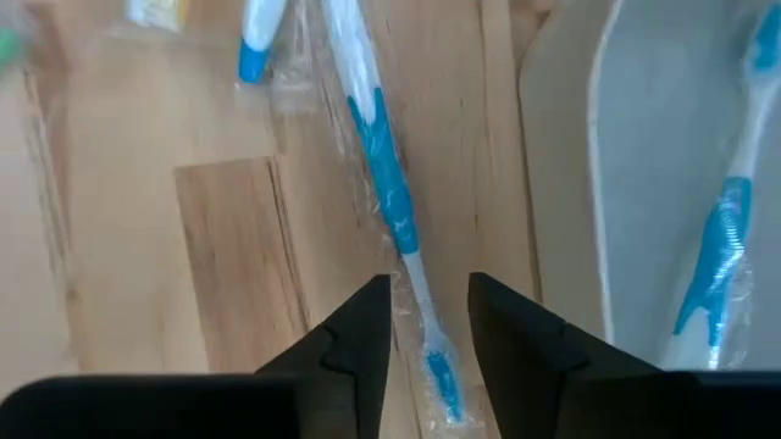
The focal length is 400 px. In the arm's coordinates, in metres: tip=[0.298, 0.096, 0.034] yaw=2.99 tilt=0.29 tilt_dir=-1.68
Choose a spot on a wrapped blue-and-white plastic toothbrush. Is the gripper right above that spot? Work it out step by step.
Wrapped blue-and-white plastic toothbrush: at (389, 194)
Spot straight below the gripper: (427, 260)
Offset right in the picture ≈ -0.014 m
Offset up in the picture ≈ 0.025 m
Picture right, in the arm's axes = (cos(yaw), sin(yaw)) = (cos(2.99), sin(2.99)) = (-0.989, 0.151)
Picture up, in the arm's axes = (-sin(yaw), cos(yaw)) = (-0.151, -0.989)
Move = offset right * picture right + offset up * picture up = -0.014 * (-0.989, 0.151) + 0.025 * (-0.151, -0.989) = (0.010, -0.027) m
Target = tip + move = (0.298, 0.096) + (0.010, -0.027) = (0.308, 0.069) m
Length of the move = sqrt(0.010^2 + (-0.027)^2) = 0.029 m
Lined up (within 0.02 m)? 0.029 >= 0.02, so no
